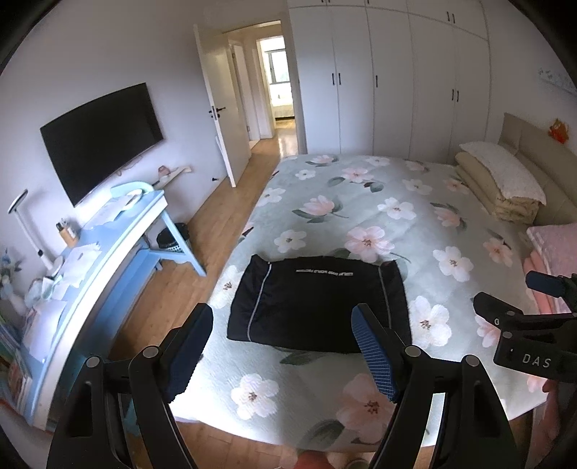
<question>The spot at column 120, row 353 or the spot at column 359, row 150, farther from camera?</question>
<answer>spot at column 359, row 150</answer>
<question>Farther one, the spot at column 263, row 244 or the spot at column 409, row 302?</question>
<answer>spot at column 263, row 244</answer>
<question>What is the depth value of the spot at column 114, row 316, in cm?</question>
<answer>113</answer>
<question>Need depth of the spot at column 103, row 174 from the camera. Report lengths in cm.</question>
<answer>100</answer>
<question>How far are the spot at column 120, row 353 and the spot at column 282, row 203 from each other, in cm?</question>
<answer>146</answer>
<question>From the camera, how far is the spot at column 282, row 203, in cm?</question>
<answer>113</answer>
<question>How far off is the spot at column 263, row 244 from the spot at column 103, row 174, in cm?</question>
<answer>114</answer>
